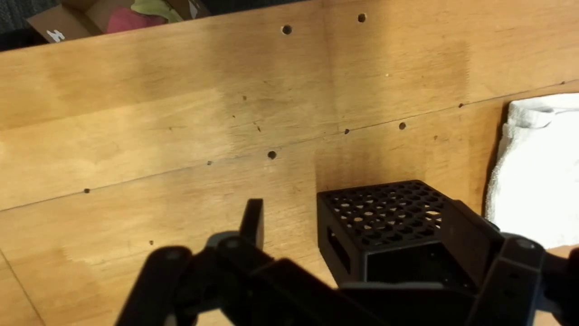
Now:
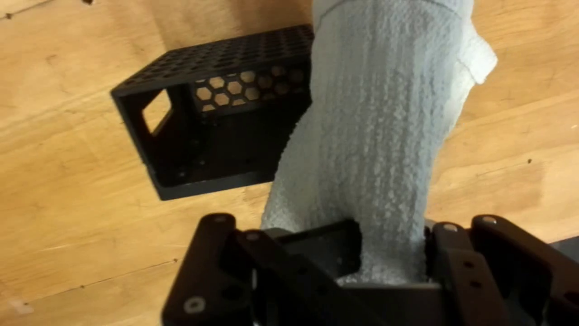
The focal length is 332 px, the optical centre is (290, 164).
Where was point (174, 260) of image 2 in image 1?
out of view
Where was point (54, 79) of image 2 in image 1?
[224, 208]
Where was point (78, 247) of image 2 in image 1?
out of view
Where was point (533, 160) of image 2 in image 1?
hidden
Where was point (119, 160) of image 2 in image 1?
hidden
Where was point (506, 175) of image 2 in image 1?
hidden
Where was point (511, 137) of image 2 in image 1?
hidden
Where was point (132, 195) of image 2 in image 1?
hidden
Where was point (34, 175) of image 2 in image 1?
hidden
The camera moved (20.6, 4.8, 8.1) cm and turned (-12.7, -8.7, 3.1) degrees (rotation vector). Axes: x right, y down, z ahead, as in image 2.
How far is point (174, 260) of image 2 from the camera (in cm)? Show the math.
Match in image 1: out of view, so can't triangulate
Estimated depth ≈ 43.8 cm
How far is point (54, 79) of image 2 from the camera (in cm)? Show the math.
Match in image 1: (224, 208)
Lens distortion: small
Corrected for the turn = (224, 208) rotated by (12.7, 8.7, -3.1) degrees = (276, 136)
Shift in x = 276 - 54 = 222 px
Pixels from centre = 276 - 290 = -14 px
Depth = (focal length * move right - pixels from centre * move ahead) / shift = (332 * 20.6 - (-14) * 8.1) / 222 = (6839.2 - (-113.4)) / 222 = 6952.6 / 222 = 31.3 cm
